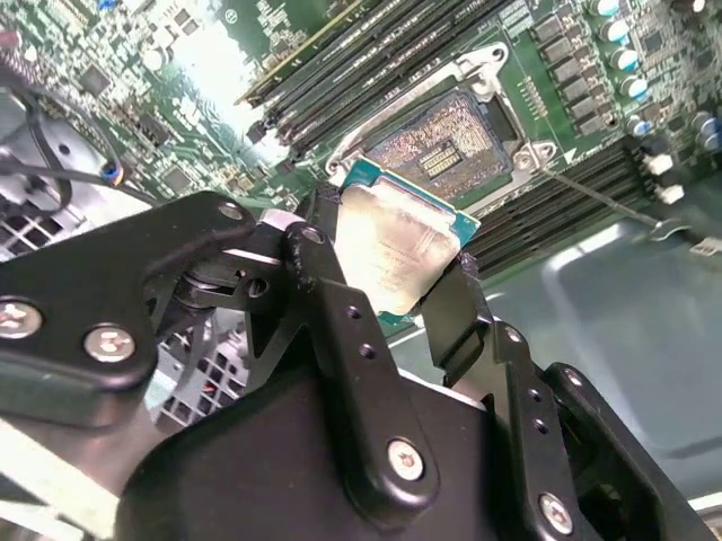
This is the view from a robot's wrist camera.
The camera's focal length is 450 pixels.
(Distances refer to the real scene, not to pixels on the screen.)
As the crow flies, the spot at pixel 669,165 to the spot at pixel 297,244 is twenty centimetres.
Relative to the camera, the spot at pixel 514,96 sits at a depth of twenty-one centimetres.
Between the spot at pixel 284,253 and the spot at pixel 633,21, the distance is nineteen centimetres.
